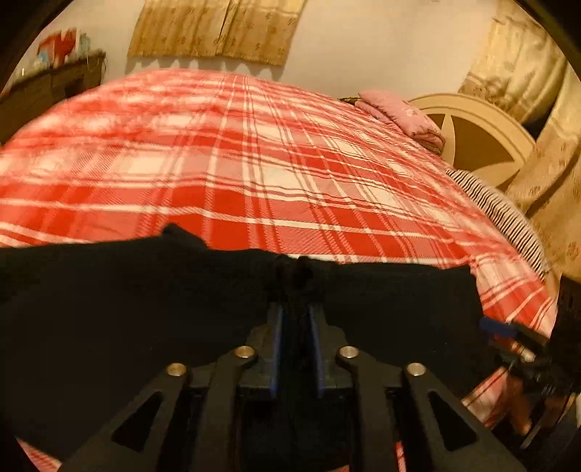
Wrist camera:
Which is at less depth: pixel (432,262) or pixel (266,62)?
Pixel (432,262).
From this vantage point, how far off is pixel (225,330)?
111 millimetres.
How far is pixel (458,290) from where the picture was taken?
197 millimetres.
